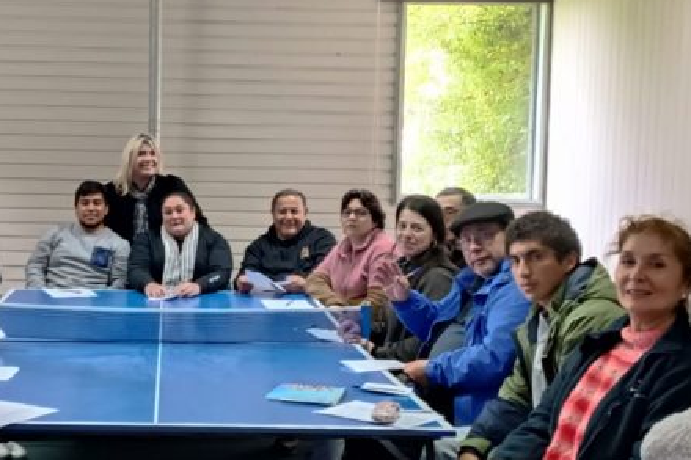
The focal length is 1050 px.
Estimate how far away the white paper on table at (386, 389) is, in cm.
345.7
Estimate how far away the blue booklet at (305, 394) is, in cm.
336.2
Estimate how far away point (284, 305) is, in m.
5.29
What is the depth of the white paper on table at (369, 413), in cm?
311.1
